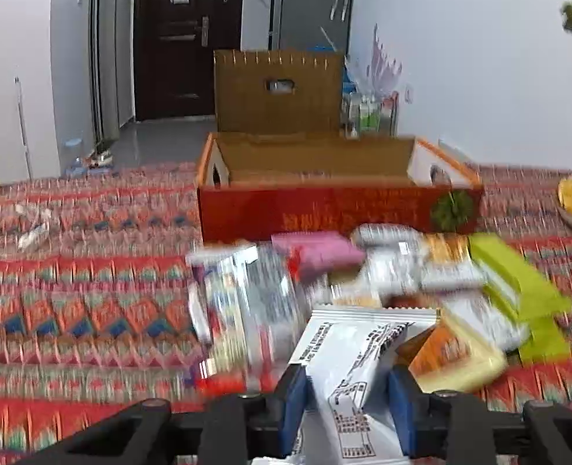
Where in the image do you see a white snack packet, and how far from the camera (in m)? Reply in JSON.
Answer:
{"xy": [358, 364], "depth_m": 0.134}

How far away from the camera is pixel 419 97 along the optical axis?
6.013 feet

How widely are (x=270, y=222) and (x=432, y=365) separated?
0.238m

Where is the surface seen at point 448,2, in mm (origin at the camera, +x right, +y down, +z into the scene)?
(612, -945, 1495)

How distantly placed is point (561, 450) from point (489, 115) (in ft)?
4.763

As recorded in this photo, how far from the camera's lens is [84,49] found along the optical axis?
9.563 feet

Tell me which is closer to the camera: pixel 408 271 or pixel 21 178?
pixel 408 271

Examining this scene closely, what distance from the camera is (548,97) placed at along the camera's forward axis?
0.990m

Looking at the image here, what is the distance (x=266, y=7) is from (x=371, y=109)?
9.832 feet

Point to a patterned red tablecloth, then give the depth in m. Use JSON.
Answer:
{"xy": [61, 300], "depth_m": 0.377}

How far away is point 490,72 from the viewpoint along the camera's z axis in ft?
4.149

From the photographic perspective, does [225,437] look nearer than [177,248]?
Yes

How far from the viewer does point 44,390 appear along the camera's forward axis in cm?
27.5

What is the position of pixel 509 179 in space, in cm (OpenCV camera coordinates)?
(40.7, -10.5, 72.6)

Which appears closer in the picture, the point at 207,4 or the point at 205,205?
the point at 205,205

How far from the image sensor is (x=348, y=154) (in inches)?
26.42

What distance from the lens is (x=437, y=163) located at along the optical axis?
0.596 meters

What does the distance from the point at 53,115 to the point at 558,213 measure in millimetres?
2758

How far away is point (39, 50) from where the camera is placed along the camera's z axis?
2.237 meters

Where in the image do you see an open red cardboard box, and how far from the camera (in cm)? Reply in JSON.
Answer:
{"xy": [341, 195], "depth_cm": 45.8}
